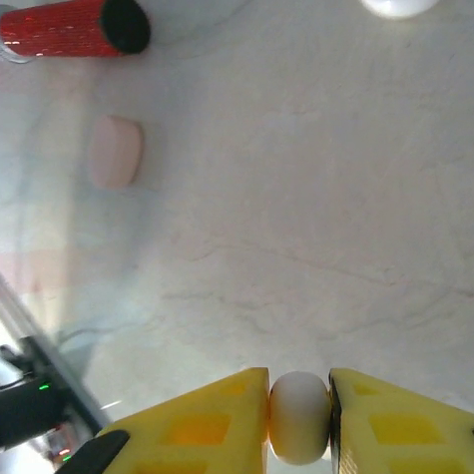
Query: Find the true width of the pale pink case. I need it in m. Number only.
Result: 0.041
Query: Can you estimate how far the small white earbud @ x=299, y=414 is from the pale pink case @ x=115, y=152? I need it in m. Number only.
Result: 0.271
